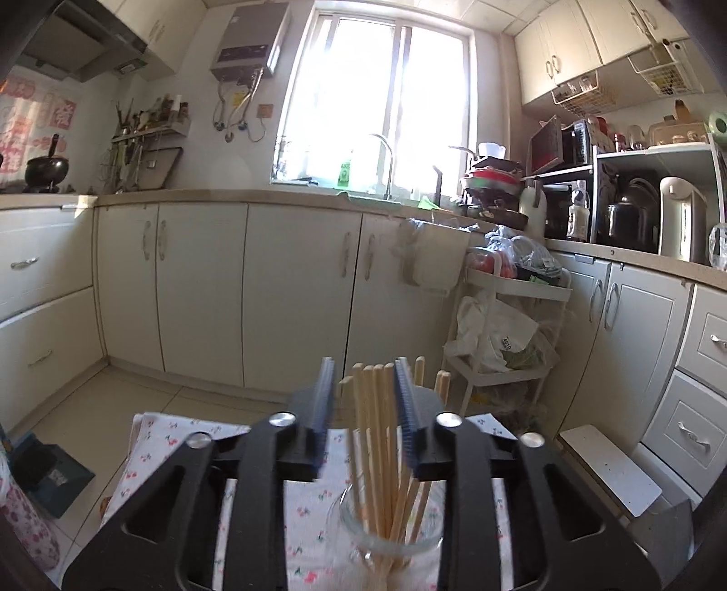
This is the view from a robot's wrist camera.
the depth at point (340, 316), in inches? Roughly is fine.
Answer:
37 in.
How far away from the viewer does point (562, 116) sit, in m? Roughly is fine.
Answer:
1.05 m.
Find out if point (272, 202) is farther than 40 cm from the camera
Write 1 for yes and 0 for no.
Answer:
1
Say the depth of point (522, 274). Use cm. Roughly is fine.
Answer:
71 cm.
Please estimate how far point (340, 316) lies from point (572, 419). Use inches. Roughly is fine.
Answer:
36 in.
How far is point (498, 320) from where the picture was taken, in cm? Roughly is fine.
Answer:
74 cm.
